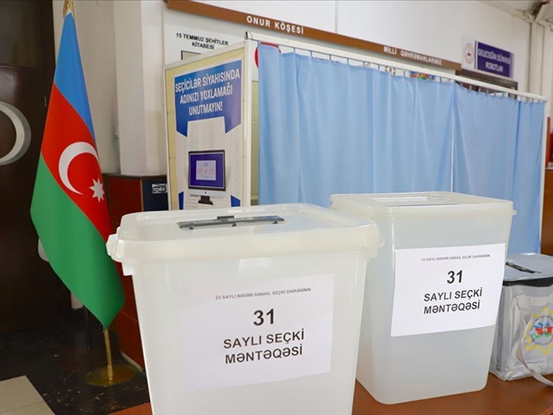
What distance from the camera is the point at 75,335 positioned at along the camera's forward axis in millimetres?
3214

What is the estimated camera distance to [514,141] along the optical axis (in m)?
3.09

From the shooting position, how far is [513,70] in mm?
4965

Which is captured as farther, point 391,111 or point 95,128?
point 95,128

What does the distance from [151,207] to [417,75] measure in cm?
167

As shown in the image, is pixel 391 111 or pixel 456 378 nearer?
pixel 456 378

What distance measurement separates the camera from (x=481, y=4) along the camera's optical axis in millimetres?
4453

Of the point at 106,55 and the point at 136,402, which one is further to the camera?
the point at 106,55

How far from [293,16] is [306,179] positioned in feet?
4.81

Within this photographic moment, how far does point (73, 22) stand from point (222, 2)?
852 mm

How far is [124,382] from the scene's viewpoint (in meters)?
2.51

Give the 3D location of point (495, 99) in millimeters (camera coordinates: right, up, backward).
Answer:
(1392, 686, -2875)

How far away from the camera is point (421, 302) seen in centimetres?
84

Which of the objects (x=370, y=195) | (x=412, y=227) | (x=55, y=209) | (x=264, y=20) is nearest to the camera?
(x=412, y=227)

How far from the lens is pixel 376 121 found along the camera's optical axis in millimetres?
2350

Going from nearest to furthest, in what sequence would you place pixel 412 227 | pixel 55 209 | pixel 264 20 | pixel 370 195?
pixel 412 227, pixel 370 195, pixel 55 209, pixel 264 20

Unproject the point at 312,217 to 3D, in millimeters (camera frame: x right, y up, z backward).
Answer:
(70, -19, -879)

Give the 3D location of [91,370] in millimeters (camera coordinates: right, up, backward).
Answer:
(-1042, -920, -2665)

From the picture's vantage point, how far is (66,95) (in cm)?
225

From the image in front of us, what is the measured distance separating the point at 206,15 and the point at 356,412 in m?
2.36

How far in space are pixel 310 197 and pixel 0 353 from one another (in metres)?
2.24

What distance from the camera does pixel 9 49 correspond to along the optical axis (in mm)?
3191

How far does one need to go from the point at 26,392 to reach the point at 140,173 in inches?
49.7
